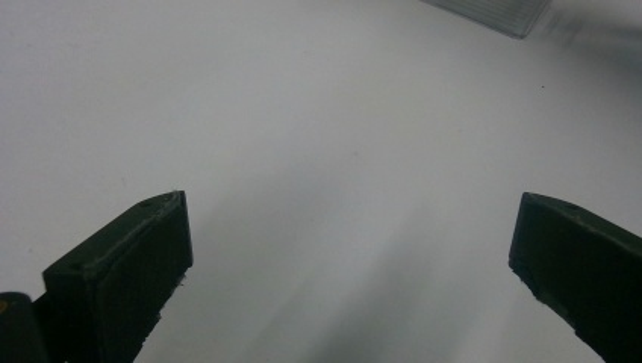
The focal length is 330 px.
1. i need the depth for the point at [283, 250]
about 157 mm
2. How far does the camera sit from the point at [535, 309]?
about 150 mm
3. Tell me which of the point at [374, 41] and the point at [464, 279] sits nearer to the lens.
the point at [464, 279]
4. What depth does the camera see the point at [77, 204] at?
about 162 mm
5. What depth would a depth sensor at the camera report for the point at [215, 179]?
about 177 mm
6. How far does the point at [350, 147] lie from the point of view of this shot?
about 198 mm
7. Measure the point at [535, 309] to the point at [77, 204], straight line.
about 224 mm
